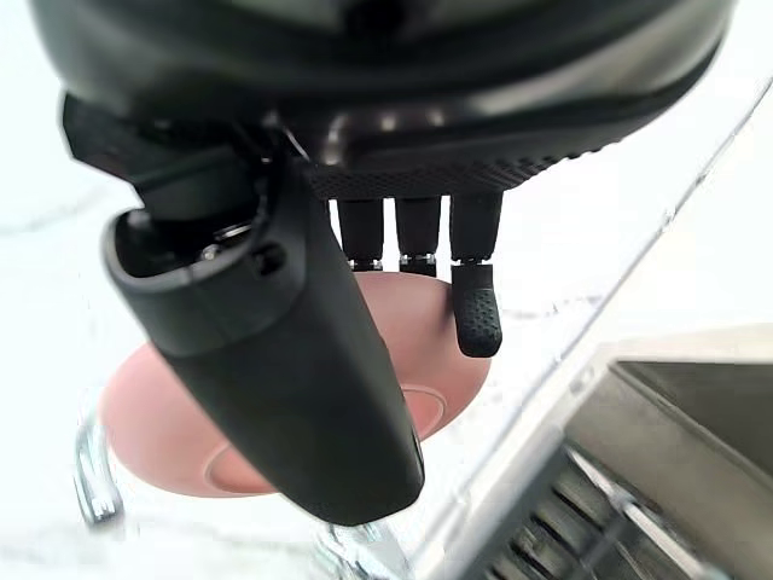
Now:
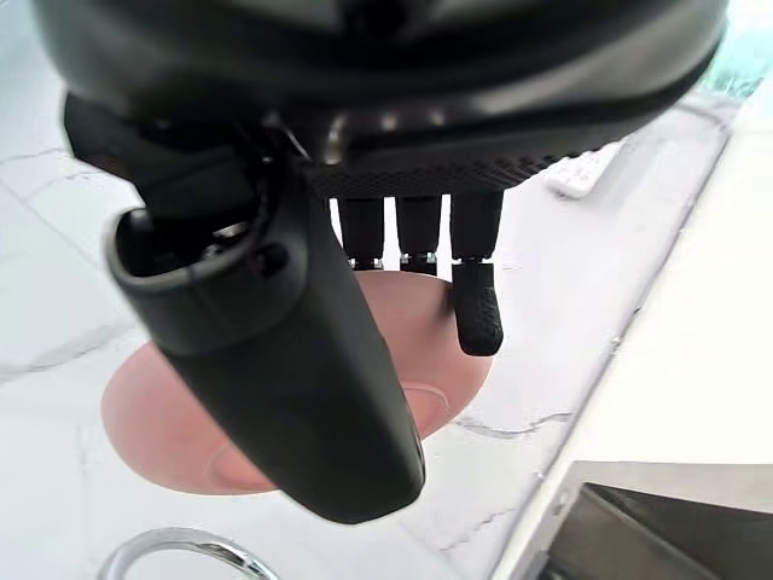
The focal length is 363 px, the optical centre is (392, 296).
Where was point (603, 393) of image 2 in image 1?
[643, 275]
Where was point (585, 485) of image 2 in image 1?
[614, 362]
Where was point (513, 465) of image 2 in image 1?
[530, 347]
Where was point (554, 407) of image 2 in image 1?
[584, 290]
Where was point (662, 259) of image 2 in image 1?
[743, 121]
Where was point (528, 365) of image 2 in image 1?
[560, 243]
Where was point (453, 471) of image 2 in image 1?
hidden
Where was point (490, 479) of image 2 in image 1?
[503, 358]
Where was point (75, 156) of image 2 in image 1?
on the gripper
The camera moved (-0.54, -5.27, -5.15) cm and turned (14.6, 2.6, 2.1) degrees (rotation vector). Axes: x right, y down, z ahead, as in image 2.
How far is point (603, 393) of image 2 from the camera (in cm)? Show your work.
In image 1: (643, 275)
Lens distortion: small
With the camera's turn undone = (643, 275) rotated by (-14.6, -2.6, -2.1) degrees = (624, 359)
Shift in y = 359 - 393 = -34 px
Pixels from centre = 359 - 296 = 63 px
Depth = (focal length * move down - pixels from centre * move ahead) / shift = (363 * (-5.27) - 63 * (-5.15)) / (-34) = (-1913.01 - (-324.45)) / (-34) = -1588.56 / (-34) = 46.7 cm
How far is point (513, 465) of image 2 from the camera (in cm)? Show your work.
In image 1: (530, 347)
Lens distortion: small
With the camera's turn undone = (530, 347) rotated by (-14.6, -2.6, -2.1) degrees = (524, 440)
Shift in y = 440 - 465 = -25 px
Pixels from centre = 440 - 296 = 144 px
Depth = (focal length * move down - pixels from centre * move ahead) / shift = (363 * (-5.27) - 144 * (-5.15)) / (-25) = (-1913.01 - (-741.6)) / (-25) = -1171.41 / (-25) = 46.9 cm
